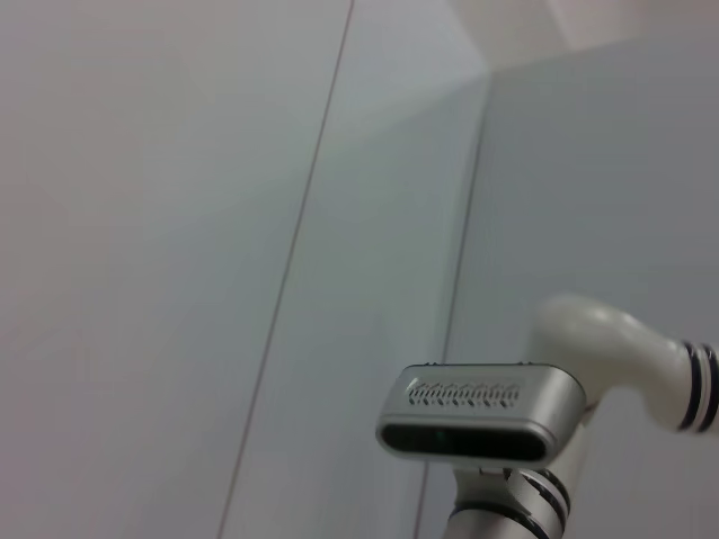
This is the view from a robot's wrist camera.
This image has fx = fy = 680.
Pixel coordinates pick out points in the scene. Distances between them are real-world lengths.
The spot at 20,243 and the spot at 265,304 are 26.1 cm apart.
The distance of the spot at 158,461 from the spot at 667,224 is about 68.8 cm.
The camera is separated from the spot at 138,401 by 57.3 cm.
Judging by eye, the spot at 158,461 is 58.7 cm from the camera.
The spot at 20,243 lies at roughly 49.8 cm from the camera.
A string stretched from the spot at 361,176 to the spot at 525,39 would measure 65.2 cm.
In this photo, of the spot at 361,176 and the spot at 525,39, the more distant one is the spot at 525,39.
